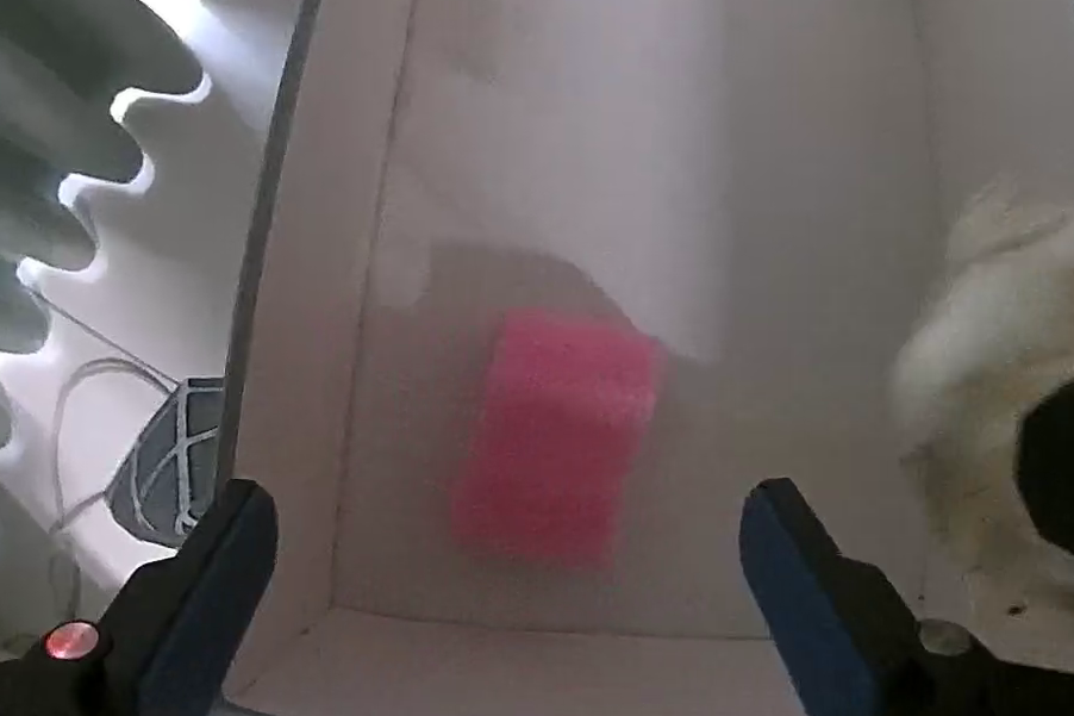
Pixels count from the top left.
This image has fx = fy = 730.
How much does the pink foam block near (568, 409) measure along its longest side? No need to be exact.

7 centimetres

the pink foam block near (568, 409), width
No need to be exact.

4 centimetres

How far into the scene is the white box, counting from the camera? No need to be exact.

23 centimetres

